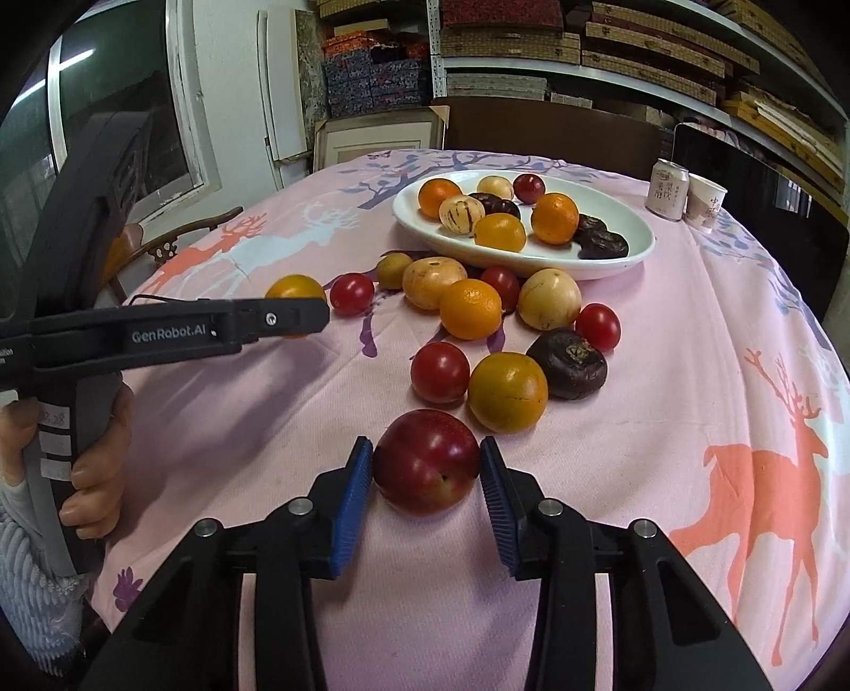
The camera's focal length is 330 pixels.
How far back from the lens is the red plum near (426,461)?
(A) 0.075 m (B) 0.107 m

B

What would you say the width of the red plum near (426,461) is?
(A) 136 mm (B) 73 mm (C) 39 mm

C

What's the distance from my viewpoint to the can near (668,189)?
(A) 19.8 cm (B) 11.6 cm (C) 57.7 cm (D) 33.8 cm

D

